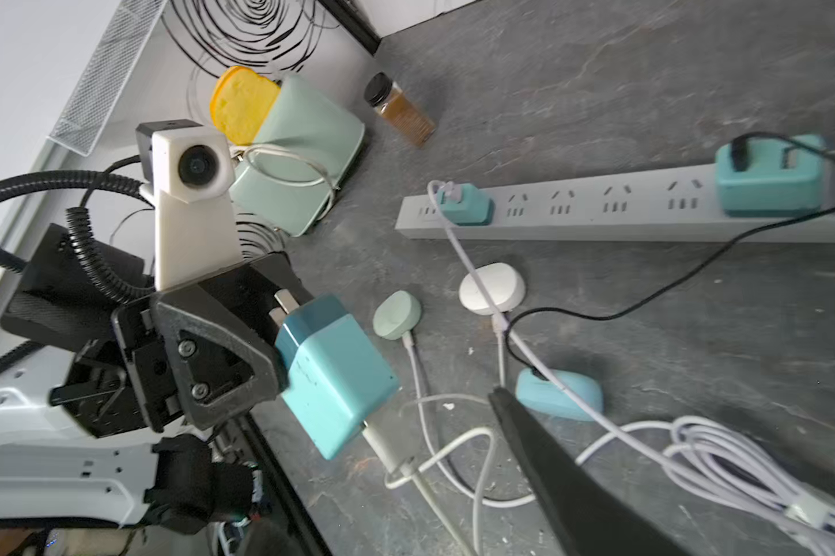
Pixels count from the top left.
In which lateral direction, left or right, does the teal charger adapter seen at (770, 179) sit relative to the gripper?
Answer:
right
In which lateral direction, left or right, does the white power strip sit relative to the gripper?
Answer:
right
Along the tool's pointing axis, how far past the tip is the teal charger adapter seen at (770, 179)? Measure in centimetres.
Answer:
15.7
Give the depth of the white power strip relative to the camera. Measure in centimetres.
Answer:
30.1
